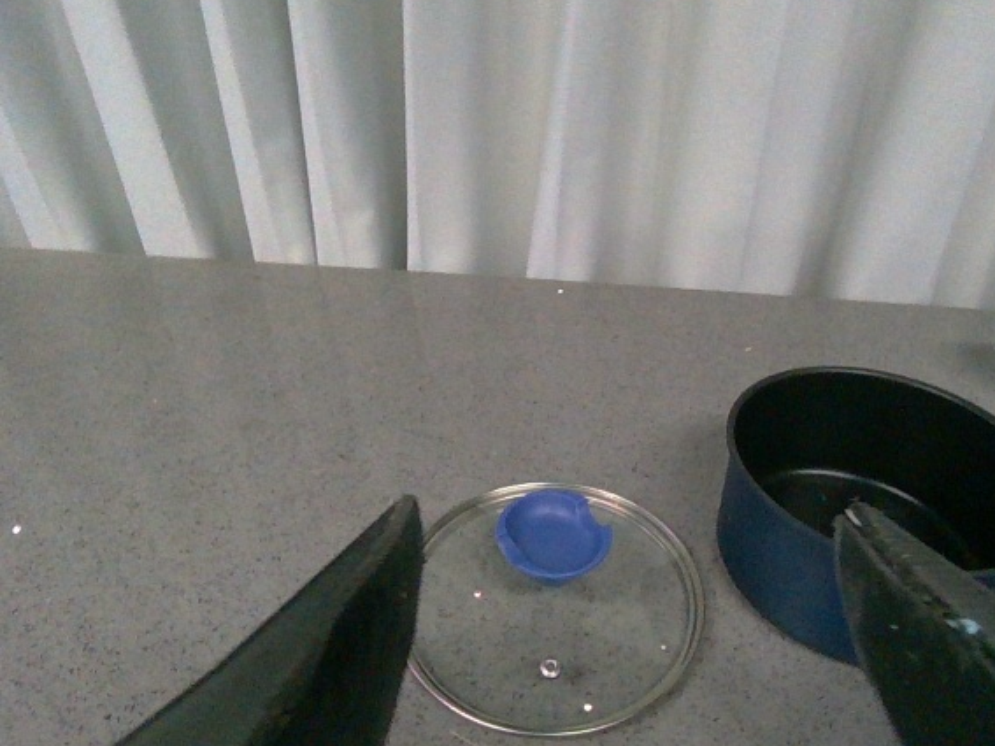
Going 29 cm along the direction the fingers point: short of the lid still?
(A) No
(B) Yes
(A) No
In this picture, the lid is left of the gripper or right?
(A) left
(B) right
(A) left
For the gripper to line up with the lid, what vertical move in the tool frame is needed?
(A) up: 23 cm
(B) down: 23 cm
(B) down: 23 cm
